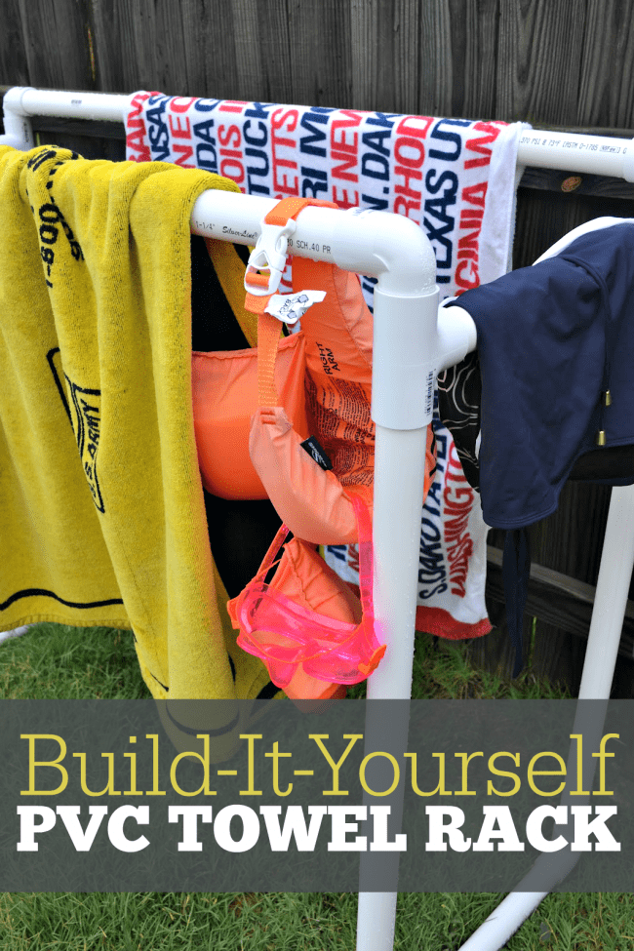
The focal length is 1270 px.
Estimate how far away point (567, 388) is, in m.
1.081
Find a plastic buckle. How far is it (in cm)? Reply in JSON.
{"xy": [268, 258], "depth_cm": 99.8}
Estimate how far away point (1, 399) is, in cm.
144.7
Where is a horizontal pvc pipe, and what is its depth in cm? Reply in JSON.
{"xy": [330, 238], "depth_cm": 98.1}
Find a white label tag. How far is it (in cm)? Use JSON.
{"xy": [293, 304], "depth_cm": 99.7}
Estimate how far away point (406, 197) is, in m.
1.356
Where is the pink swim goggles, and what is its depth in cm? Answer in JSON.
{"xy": [307, 626], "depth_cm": 112.7}
